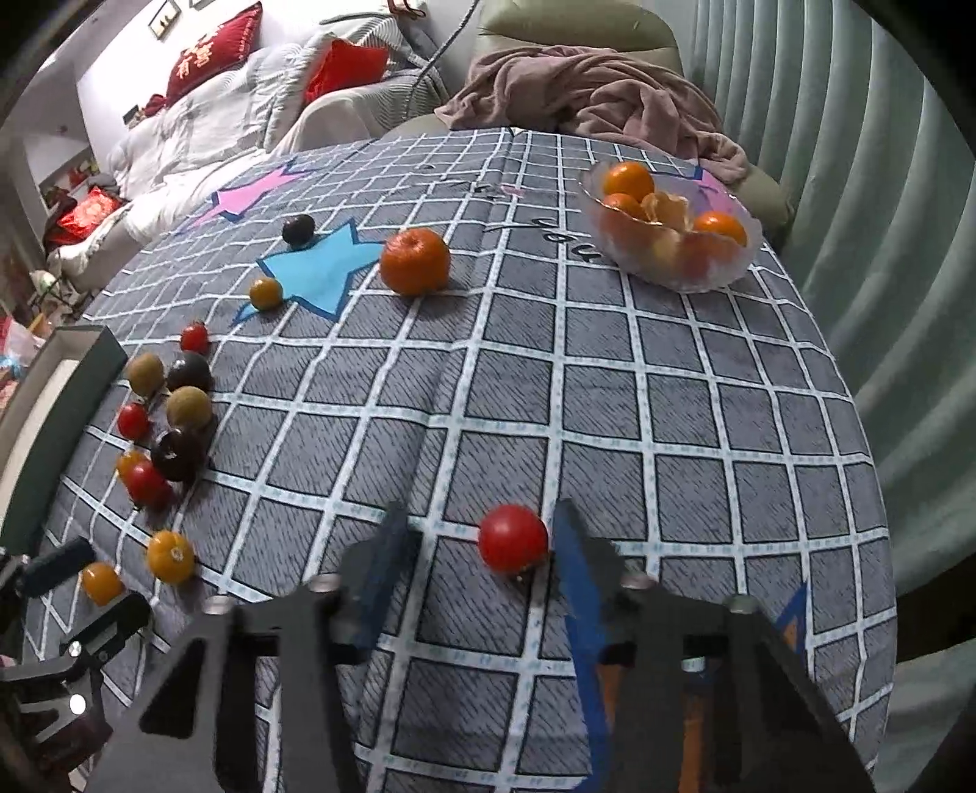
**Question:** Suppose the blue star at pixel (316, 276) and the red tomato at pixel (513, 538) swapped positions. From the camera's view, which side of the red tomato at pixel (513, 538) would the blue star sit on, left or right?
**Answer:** right

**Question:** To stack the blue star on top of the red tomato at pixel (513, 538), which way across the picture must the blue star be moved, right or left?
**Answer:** right

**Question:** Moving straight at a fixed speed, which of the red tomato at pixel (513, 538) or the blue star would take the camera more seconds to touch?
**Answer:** the blue star

